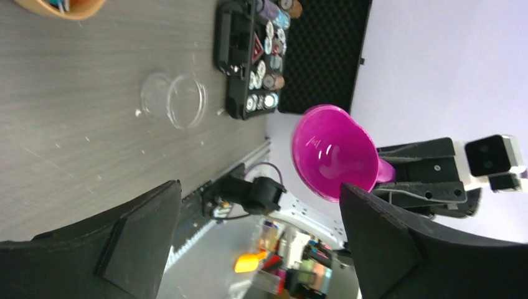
Q1. Tell me the sideways distance I'd have to cover to line up with the magenta plastic scoop. (in millimetres) A rough figure will do. Format: JSON Positive means right.
A1. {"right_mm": 58}

Q2. fingertips to the magenta plastic scoop, forward component along the gripper's axis only in millimetres? A rough figure will do. Format: JSON
A2. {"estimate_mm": 53}

